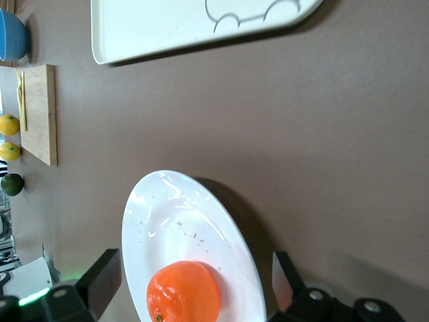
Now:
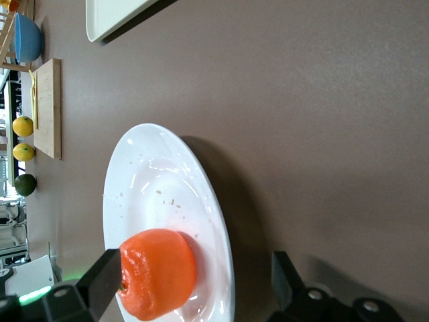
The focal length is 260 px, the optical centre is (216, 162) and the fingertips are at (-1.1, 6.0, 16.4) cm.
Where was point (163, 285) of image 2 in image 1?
[197, 317]
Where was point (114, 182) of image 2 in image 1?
[134, 211]
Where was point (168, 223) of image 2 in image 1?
[191, 254]
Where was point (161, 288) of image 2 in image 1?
[195, 318]
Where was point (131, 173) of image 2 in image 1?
[152, 205]
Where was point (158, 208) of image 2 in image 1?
[179, 238]
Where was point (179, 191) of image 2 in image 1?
[201, 227]
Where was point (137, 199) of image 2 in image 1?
[156, 228]
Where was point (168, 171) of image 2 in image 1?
[190, 208]
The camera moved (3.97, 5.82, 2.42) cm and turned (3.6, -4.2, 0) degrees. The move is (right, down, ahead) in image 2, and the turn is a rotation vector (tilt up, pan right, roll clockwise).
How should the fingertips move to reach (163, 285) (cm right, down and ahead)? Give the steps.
Same point in image 1: (197, 317)
Lens distortion: small
Without the rotation = (197, 317) rotated by (-3.6, 4.2, 0) degrees = (216, 340)
Disparity in y = 340 - 285 = 55 px
Pixels from centre = 340 - 162 = 178 px
Depth = (focal length * move down - pixels from centre * move ahead) / disparity = (260 * 5.82 - 178 * 2.42) / 55 = (1513.2 - 430.76) / 55 = 1082.44 / 55 = 19.7 cm
Right of the camera = (x - centre x) * depth / focal length = (163 - 216) * 19.7 / 260 = -4.0 cm
Down from the camera = (y - centre y) * depth / focal length = (285 - 162) * 19.7 / 260 = 9.3 cm
From the fingertips = (right, down, depth) - fingertips = (-4.0, 9.3, 19.7) - (-1.1, 6.0, 16.4) = (-2.9, 3.3, 3.3) cm
Would the fingertips close on that exact spot? no
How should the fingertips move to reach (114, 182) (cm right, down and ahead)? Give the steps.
Same point in image 1: (134, 211)
Lens distortion: small
Without the rotation = (134, 211) rotated by (-3.6, 4.2, 0) degrees = (154, 227)
Disparity in y = 227 - 182 = 45 px
Pixels from centre = 227 - 162 = 65 px
Depth = (focal length * move down - pixels from centre * move ahead) / disparity = (260 * 5.82 - 65 * 2.42) / 45 = (1513.2 - 157.3) / 45 = 1355.9 / 45 = 30.1 cm
Right of the camera = (x - centre x) * depth / focal length = (114 - 216) * 30.1 / 260 = -11.8 cm
Down from the camera = (y - centre y) * depth / focal length = (182 - 162) * 30.1 / 260 = 2.3 cm
From the fingertips = (right, down, depth) - fingertips = (-11.8, 2.3, 30.1) - (-1.1, 6.0, 16.4) = (-10.7, -3.7, 13.7) cm
Would the fingertips close on that exact spot? no
